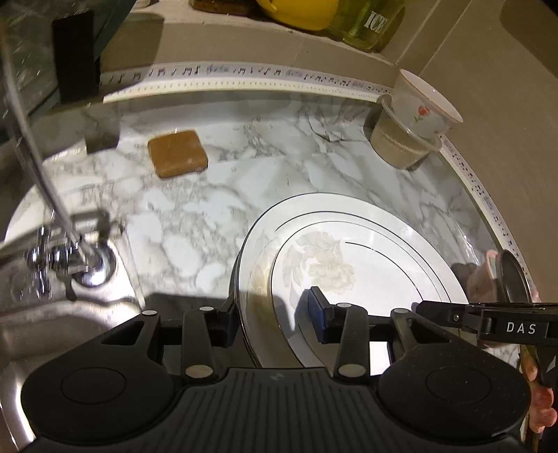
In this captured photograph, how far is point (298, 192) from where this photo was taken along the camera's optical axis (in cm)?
26.1

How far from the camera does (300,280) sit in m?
0.168

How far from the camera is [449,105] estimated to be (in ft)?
0.978

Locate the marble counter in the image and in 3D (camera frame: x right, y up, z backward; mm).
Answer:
[286, 168], at (11, 68, -274)

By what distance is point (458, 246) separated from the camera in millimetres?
327

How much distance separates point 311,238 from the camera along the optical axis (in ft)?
0.608

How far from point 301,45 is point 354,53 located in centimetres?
8.1

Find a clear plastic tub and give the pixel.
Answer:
[398, 143]

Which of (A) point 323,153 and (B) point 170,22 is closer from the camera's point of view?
(B) point 170,22

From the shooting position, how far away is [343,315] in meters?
0.106

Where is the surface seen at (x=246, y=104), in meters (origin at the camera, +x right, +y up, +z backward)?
(-0.033, 0.141, -0.266)

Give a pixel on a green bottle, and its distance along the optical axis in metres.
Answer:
(370,25), 0.226 metres

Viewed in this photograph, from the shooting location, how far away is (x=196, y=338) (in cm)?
7.7

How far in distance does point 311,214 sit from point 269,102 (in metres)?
0.165

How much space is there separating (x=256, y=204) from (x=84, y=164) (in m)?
0.172

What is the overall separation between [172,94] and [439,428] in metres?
0.277

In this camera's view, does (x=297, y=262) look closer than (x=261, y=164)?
Yes

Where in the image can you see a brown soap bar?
(178,154)

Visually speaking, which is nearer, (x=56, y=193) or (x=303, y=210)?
(x=56, y=193)

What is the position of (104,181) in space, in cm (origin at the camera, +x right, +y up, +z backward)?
(-15.2, 4.5, -19.4)

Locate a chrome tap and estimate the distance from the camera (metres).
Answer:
(67, 251), 0.136 metres

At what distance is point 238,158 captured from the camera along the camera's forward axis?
0.258 metres
